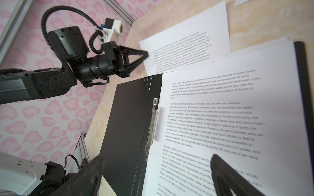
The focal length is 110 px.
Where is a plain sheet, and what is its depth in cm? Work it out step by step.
Pixel: (185, 38)
Endpoints: (147, 50), (228, 26)
Size in pixels = sqrt((228 - 147)**2 + (50 - 26)**2) = 84 px
True size ~ 19.6 cm
Depth = focal length * true size / size in pixels = 110 * 19.6 / 84 = 25.7 cm
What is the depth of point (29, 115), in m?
0.519
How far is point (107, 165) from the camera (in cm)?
35.1
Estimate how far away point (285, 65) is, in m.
0.138
